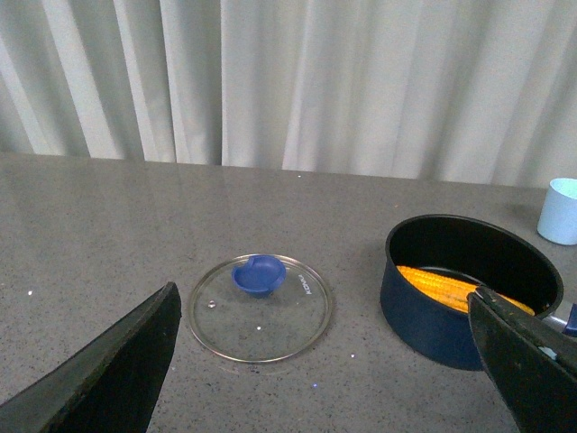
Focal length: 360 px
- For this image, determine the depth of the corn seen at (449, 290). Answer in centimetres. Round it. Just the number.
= 40
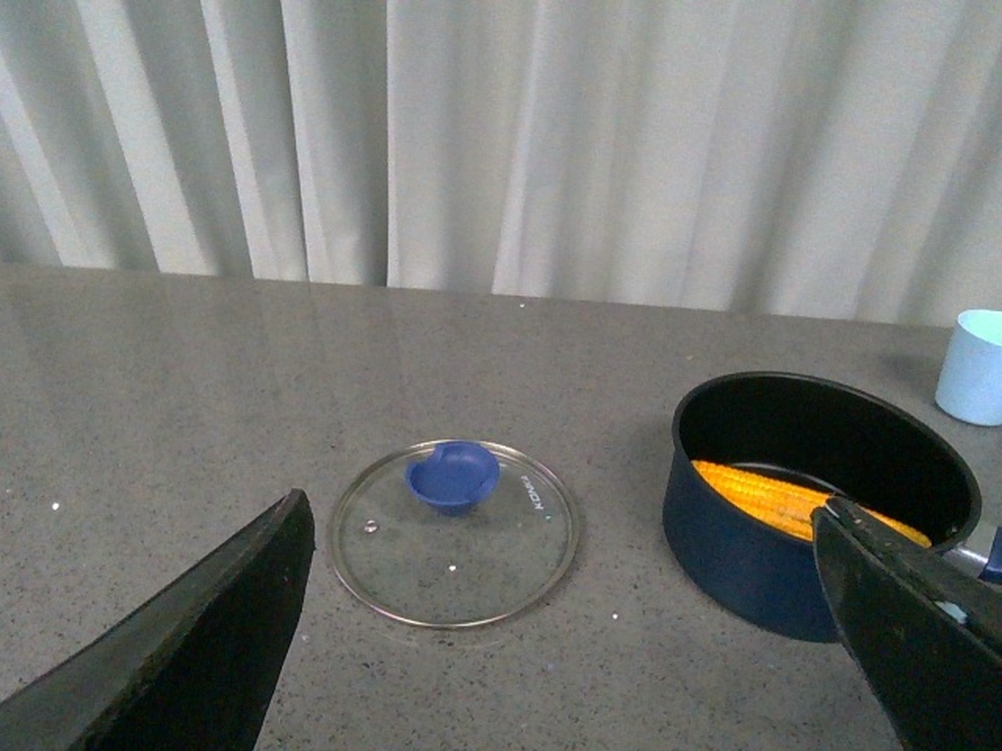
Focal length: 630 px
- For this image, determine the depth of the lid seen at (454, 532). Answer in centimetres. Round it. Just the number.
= 42
